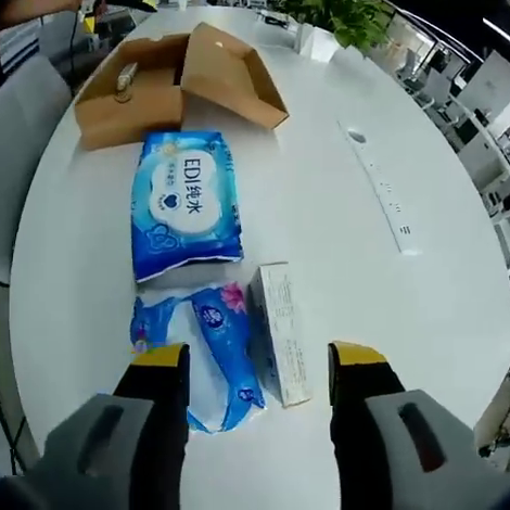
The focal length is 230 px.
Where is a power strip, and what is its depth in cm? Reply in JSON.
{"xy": [398, 219], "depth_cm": 32.9}
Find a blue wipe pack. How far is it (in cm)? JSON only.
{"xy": [207, 319], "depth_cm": 16.9}
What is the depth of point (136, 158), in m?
0.27
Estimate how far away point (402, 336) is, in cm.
24.9
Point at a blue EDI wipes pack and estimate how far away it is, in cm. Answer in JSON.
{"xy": [186, 221], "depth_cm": 21.3}
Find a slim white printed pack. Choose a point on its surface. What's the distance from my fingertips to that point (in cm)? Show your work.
Where the fingertips would meet: pixel (277, 338), depth ~ 12.8 cm
Slim white printed pack: pixel (270, 287), depth ~ 17.8 cm
Forward = object depth - fingertip depth = 17.8 - 12.8 = 5.0 cm
Right of the fingertips ~ -0.2 cm
Down from the fingertips ~ -2.3 cm
Straight-line distance = sqrt(forward**2 + right**2 + down**2) = sqrt(5.0**2 + (-0.2)**2 + (-2.3)**2) = 5.5 cm
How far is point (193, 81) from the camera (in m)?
0.22
